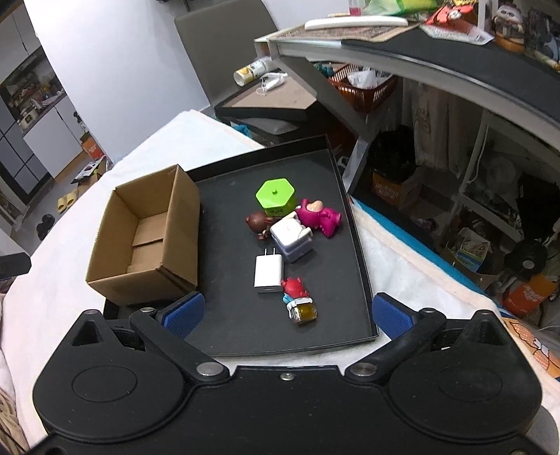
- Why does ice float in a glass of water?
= Ice is less dense than liquid water because water expands as it freezes.
- Find the depth of the spot at (214, 88). (Unit: millimetres) Digits only.
= 797
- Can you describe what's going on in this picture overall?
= A two-fingered gripper hovers over a black tray holding a handful of small objects, including a bright green one, a pink one and a white plug-like one. An open cardboard box sits at the left side of the tray, on a white cloth. Around it is a cluttered room with a chair and a table full of odds and ends.
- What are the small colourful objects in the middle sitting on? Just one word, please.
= Tray
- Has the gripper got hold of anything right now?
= No, nothing
- Camera distance of the tray at (329, 336), in millimetres? Digits only.
= 285
